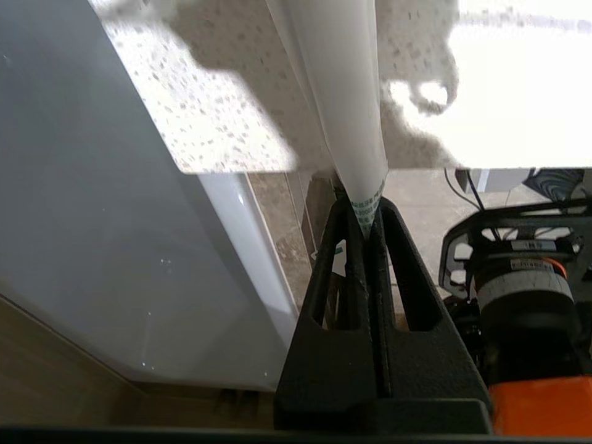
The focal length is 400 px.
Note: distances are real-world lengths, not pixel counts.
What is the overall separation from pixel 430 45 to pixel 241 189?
19.34 inches

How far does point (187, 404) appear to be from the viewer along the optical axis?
182.1cm

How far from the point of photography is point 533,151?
0.218 m

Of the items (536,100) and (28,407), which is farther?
(28,407)

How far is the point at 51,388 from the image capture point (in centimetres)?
151.5

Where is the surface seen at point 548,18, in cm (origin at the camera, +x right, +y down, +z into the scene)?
(11.0, -8.9, 16.6)

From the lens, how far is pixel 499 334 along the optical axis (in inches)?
14.38

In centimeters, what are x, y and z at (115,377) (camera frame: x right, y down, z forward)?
(-77.0, 66.6, 177.7)

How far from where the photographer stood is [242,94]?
219 mm

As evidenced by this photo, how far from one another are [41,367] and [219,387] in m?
0.640

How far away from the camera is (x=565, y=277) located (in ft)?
1.256

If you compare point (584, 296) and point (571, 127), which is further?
point (584, 296)

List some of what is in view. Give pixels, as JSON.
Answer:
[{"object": "long clear-wrapped packet", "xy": [341, 79]}]

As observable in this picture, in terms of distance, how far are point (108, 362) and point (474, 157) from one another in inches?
69.02

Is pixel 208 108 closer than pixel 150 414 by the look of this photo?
Yes

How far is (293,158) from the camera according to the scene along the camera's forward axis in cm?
24.7

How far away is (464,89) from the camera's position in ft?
0.645

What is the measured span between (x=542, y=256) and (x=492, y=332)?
0.301ft
